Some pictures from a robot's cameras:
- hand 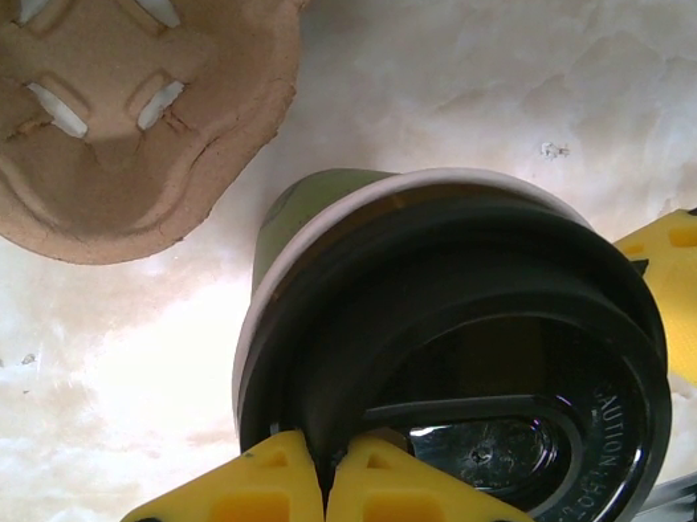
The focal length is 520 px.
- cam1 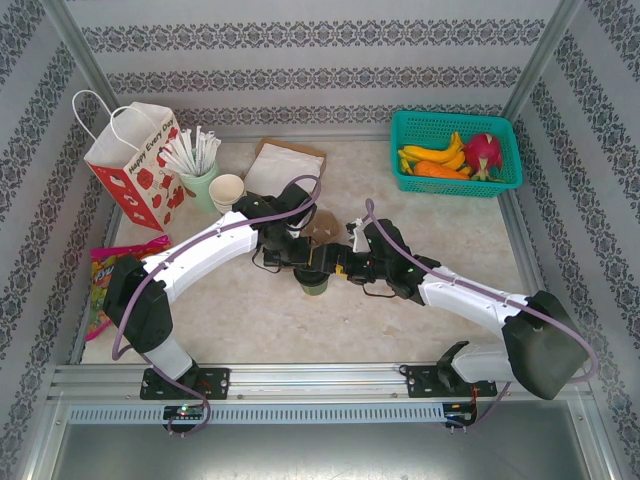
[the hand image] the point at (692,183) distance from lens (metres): 0.257
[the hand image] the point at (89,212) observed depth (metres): 0.154
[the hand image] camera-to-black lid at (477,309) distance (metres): 0.081
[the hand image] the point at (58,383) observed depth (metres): 0.199
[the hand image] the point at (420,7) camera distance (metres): 0.198
